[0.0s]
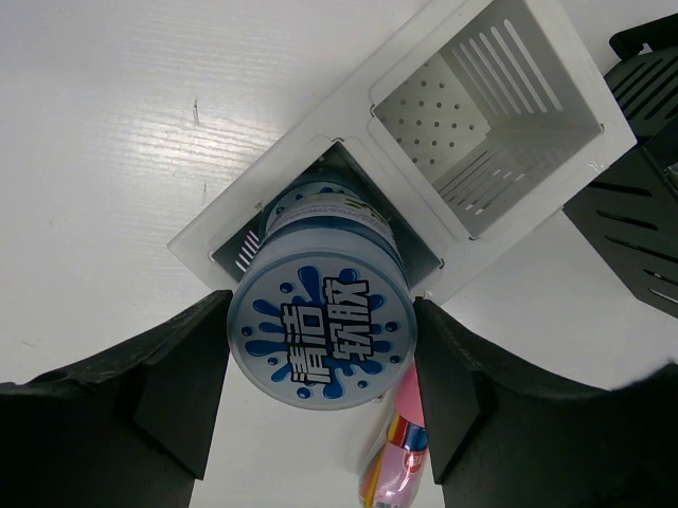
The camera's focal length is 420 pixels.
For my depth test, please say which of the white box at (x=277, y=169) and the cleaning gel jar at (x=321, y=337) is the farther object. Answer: The white box
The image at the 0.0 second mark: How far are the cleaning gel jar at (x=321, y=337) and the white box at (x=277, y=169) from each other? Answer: 3.1 inches
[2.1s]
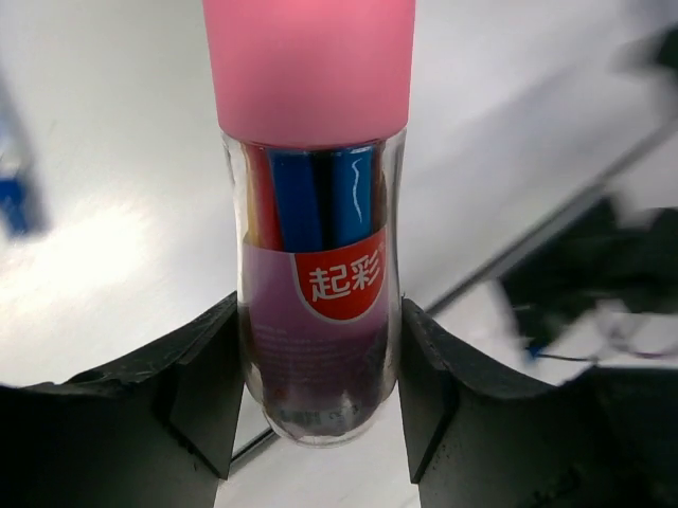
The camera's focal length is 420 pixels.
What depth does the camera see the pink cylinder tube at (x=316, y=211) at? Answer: 3.6 inches
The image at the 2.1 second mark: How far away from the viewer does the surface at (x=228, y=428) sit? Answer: 4.5 inches
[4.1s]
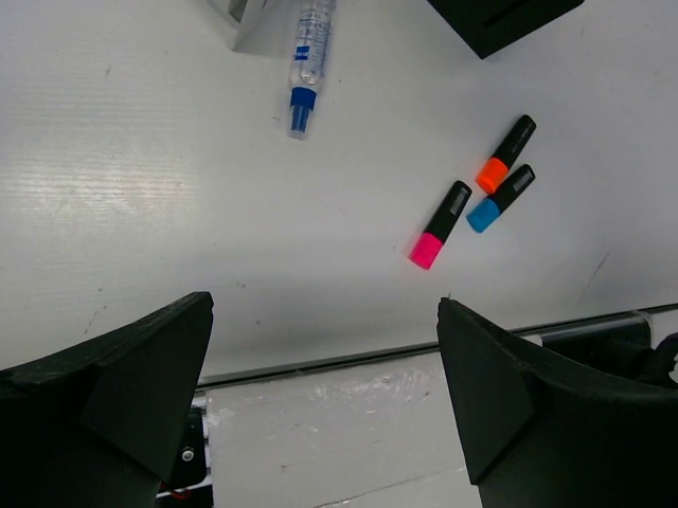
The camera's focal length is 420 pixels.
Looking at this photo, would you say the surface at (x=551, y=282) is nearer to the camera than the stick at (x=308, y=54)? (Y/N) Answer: N
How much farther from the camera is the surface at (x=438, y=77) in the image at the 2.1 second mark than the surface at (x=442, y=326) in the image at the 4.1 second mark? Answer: 9.8 inches
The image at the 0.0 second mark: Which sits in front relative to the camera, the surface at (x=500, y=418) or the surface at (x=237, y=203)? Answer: The surface at (x=500, y=418)
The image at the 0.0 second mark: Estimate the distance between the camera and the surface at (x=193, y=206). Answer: 11.7 inches
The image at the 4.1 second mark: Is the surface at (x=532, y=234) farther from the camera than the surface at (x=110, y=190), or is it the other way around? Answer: The surface at (x=532, y=234)
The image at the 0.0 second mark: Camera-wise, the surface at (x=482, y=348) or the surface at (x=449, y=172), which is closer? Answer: The surface at (x=482, y=348)
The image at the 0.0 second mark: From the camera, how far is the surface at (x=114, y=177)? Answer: 11.3 inches
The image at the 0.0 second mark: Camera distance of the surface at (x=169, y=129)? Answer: 11.1 inches
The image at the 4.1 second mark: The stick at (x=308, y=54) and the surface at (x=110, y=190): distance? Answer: 8.2 inches
